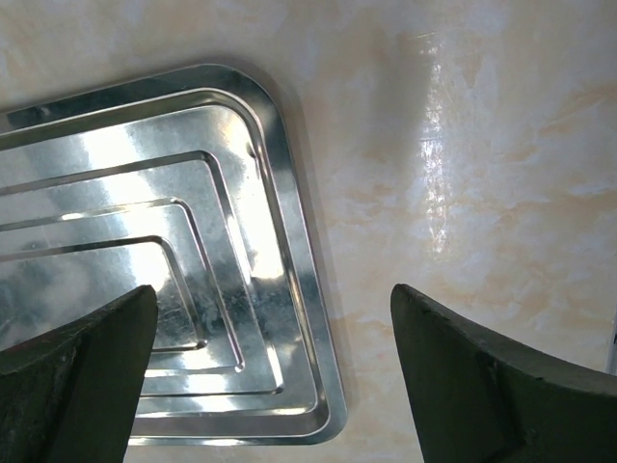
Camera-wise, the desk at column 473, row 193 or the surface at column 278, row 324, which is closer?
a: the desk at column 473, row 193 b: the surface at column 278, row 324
a: the desk at column 473, row 193
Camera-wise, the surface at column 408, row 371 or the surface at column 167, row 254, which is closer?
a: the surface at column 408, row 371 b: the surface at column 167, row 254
a: the surface at column 408, row 371
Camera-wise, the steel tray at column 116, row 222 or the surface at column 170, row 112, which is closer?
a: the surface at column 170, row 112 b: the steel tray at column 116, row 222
a: the surface at column 170, row 112
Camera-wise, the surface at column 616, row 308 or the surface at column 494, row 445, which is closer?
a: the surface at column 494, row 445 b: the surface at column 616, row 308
a: the surface at column 494, row 445
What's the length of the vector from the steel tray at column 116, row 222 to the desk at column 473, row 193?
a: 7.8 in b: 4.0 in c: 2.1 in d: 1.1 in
a: 7.8 in
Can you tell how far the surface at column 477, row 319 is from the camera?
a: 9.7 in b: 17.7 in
a: 9.7 in
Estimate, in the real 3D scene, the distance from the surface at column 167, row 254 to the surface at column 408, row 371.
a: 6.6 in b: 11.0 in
a: 6.6 in
